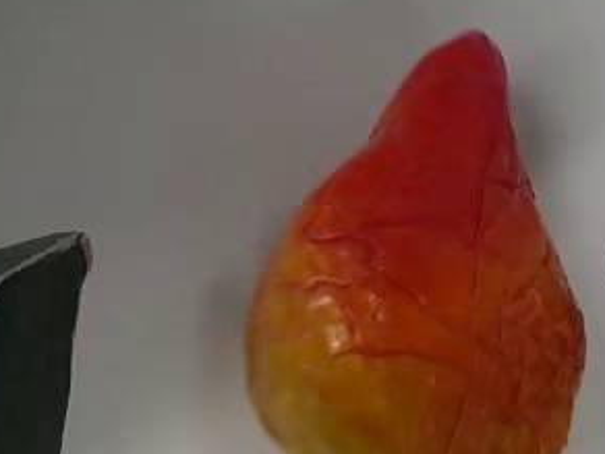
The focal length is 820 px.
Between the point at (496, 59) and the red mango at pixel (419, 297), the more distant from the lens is the point at (496, 59).
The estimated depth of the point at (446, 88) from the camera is 12 centimeters.
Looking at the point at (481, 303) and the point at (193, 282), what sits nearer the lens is the point at (481, 303).
